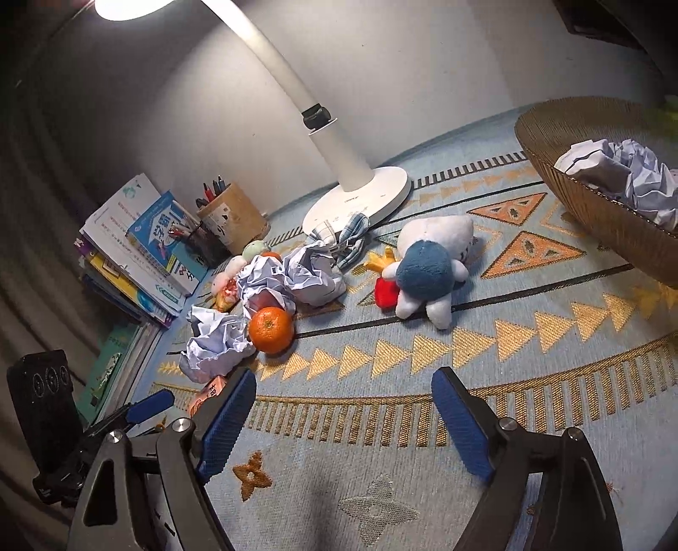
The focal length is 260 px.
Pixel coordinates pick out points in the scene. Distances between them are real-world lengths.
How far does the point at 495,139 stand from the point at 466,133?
4.6cm

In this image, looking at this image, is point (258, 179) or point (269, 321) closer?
point (269, 321)

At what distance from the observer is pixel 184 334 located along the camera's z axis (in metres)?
0.393

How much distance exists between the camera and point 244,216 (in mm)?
429

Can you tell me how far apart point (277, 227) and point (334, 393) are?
1.206 ft

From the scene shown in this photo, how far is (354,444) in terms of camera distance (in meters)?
0.136

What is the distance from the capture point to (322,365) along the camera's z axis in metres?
0.191

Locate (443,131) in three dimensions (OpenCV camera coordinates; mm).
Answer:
(153, -250, 308)

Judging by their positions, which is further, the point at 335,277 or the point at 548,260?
the point at 335,277

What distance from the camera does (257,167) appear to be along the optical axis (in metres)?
0.418

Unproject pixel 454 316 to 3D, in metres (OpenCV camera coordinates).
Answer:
(0.073, 0.011, 0.157)

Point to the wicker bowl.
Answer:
(593, 199)

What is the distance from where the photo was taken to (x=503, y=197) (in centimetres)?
20.0

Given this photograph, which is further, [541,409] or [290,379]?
[290,379]

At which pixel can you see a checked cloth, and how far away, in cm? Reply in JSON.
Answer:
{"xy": [343, 237], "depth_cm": 26.2}

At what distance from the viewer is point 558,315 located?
4.47 inches

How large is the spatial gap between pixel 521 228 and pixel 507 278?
0.057 metres

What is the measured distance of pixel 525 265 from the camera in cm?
14.7

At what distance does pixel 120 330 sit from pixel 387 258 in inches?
27.77
